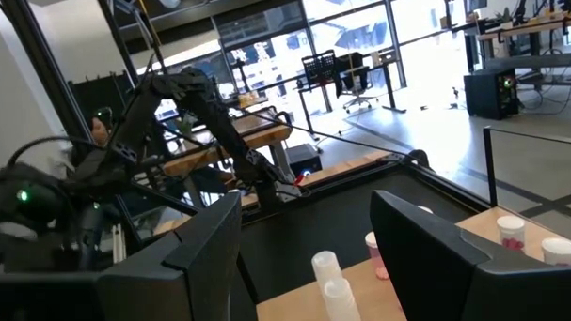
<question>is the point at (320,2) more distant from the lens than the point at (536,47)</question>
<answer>Yes.</answer>
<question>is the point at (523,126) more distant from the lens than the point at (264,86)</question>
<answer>No.</answer>
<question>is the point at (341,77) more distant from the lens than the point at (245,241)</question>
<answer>Yes.</answer>
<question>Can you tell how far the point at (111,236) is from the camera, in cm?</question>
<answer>Roughly 72 cm.</answer>
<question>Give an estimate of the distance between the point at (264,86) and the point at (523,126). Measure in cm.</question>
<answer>Roughly 256 cm.</answer>
